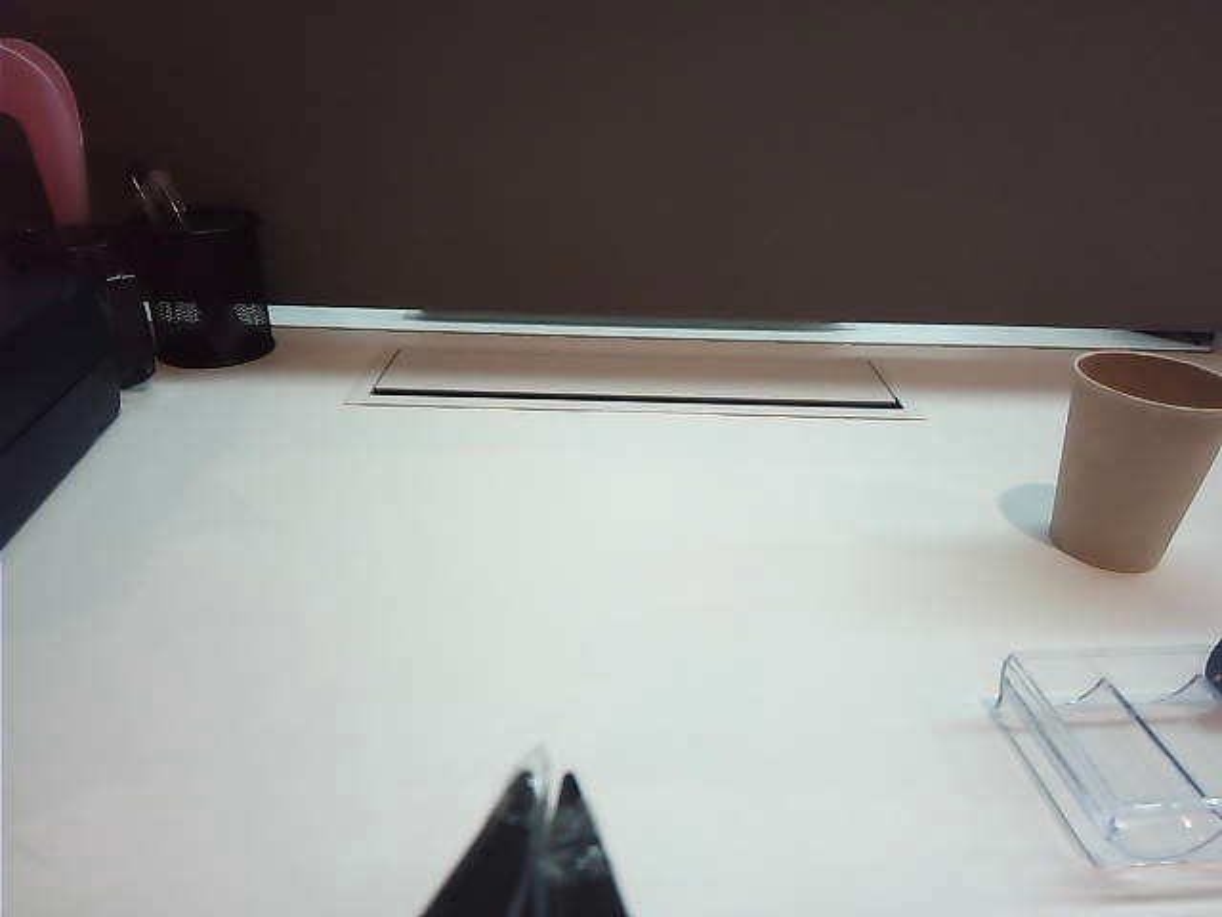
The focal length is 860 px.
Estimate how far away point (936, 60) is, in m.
0.611
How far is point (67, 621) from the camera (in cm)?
36.6
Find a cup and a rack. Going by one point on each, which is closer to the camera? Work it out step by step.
Cup: pixel (1137, 459), depth ≈ 39.2 cm
Rack: pixel (1117, 751), depth ≈ 31.6 cm
Comparison: 31.6 < 39.2
Closer: rack
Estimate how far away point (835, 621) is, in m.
0.382
